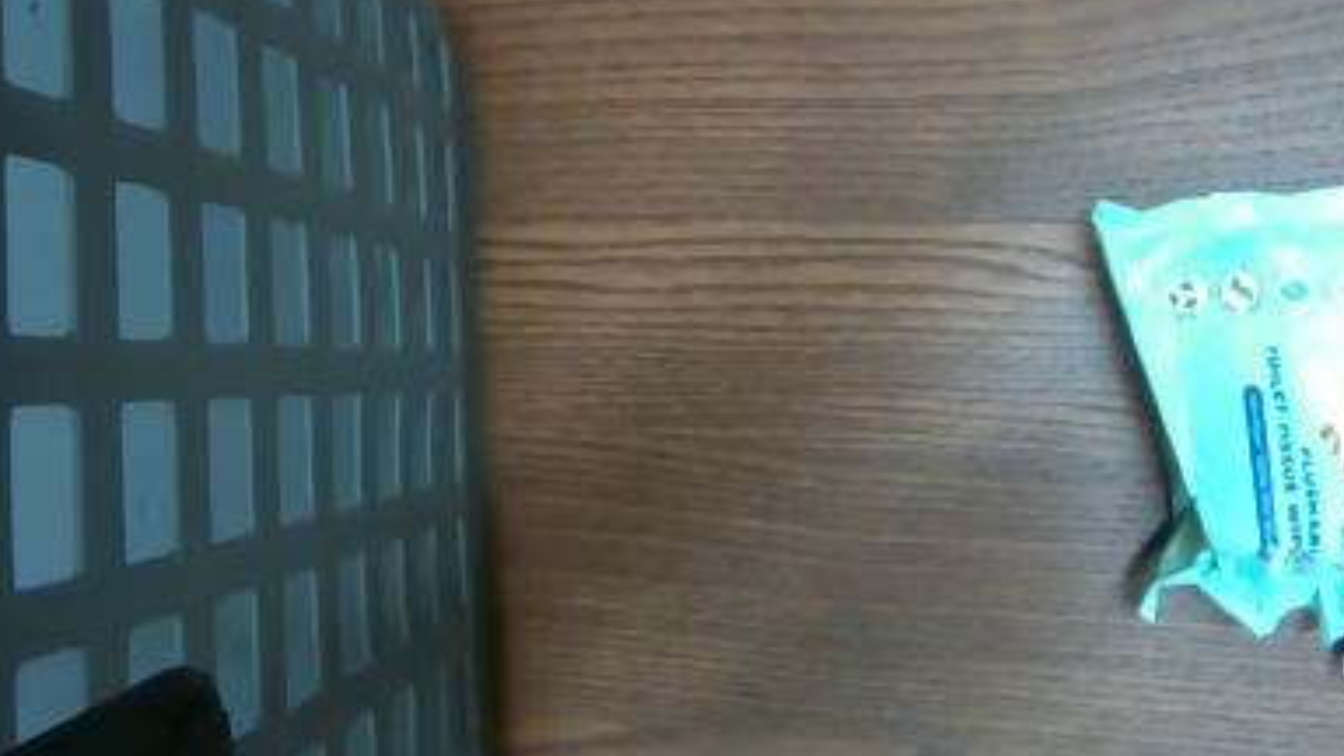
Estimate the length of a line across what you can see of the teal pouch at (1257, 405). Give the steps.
True size: about 12.3 cm
Edges: (1245, 192), (1270, 633)
Size in pixels = sqrt((1270 - 1245)^2 + (633 - 192)^2) = 442 px
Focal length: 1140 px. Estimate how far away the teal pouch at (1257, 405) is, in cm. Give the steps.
Depth = focal length * true size / size in pixels = 1140 * 12.3 / 442 = 31.7 cm
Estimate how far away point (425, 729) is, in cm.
30.8
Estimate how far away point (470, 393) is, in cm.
36.3
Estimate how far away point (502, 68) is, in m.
0.380
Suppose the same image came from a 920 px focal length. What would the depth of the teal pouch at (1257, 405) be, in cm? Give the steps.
Depth = focal length * true size / size in pixels = 920 * 12.3 / 442 = 25.6 cm
